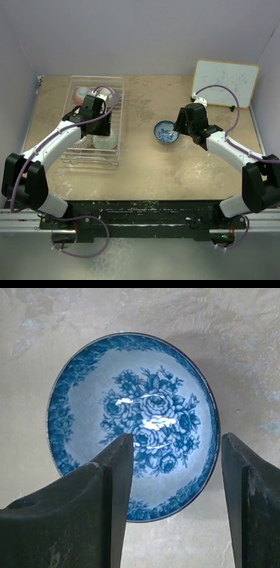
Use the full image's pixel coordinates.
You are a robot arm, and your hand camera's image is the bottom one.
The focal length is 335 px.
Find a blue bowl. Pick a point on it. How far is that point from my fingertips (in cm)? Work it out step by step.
Where the fingertips would meet: pixel (176, 440), depth ≈ 15.0 cm
Blue bowl: pixel (131, 409), depth ≈ 25.4 cm
Ahead = object depth - fingertip depth = 25.4 - 15.0 = 10.4 cm
Right of the fingertips ≈ -3.5 cm
Down from the fingertips ≈ -1.3 cm
Total distance = sqrt(ahead^2 + right^2 + down^2) = sqrt(10.4^2 + (-3.5)^2 + (-1.3)^2) = 11.0 cm
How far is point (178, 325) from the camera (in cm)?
25.1
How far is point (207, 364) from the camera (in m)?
0.25
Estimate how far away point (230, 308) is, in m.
0.24
